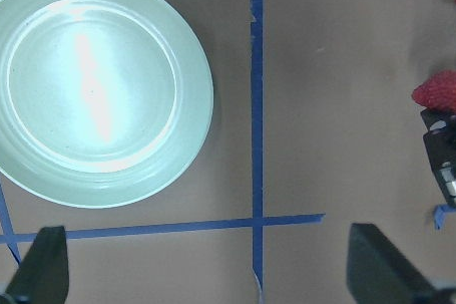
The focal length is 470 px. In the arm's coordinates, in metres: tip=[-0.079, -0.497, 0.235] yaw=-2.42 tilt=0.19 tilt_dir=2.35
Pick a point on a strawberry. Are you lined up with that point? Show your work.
Strawberry: at (447, 91)
Spot straight below the gripper: (190, 61)
Gap right in the image ≈ 0.170 m
Gap up in the image ≈ -0.010 m
Image right, in the arm's axes = (cos(yaw), sin(yaw)) = (cos(-2.42), sin(-2.42)) = (-0.751, -0.661)
Image up, in the arm's axes = (-sin(yaw), cos(yaw)) = (0.661, -0.751)
Move = gap right × image right + gap up × image up = 0.170 × (-0.751, -0.661) + (-0.010) × (0.661, -0.751) = (-0.134, -0.105) m
New position = tip + move = (-0.079, -0.497) + (-0.134, -0.105) = (-0.213, -0.602) m
Length of the move = √((-0.134)² + (-0.105)²) = 0.170 m
Lined up (within 0.02 m)? 0.170 ≥ 0.02, so no
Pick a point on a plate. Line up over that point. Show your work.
Plate: at (86, 79)
Spot straight below the gripper: (190, 61)
Gap right in the image ≈ -0.084 m
Gap up in the image ≈ -0.017 m
Image right, in the arm's axes = (cos(yaw), sin(yaw)) = (cos(-2.42), sin(-2.42)) = (-0.751, -0.661)
Image up, in the arm's axes = (-sin(yaw), cos(yaw)) = (0.661, -0.751)
Move = gap right × image right + gap up × image up = -0.084 × (-0.751, -0.661) + (-0.017) × (0.661, -0.751) = (0.052, 0.068) m
New position = tip + move = (-0.079, -0.497) + (0.052, 0.068) = (-0.027, -0.429) m
Length of the move = √(0.052² + 0.068²) = 0.086 m
Lined up before moving (within 0.02 m)? 0.086 ≥ 0.02, so no
